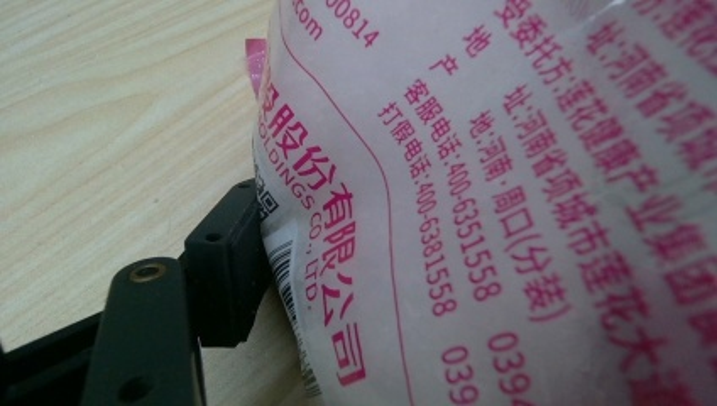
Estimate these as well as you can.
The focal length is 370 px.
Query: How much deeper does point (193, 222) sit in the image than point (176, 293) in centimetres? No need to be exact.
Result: 5
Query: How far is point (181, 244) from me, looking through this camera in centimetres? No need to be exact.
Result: 11
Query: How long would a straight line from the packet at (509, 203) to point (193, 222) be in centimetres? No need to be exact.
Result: 10
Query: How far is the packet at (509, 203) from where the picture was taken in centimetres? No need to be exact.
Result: 5
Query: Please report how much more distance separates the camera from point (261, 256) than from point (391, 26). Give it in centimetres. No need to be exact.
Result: 3
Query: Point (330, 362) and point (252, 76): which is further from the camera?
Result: point (252, 76)
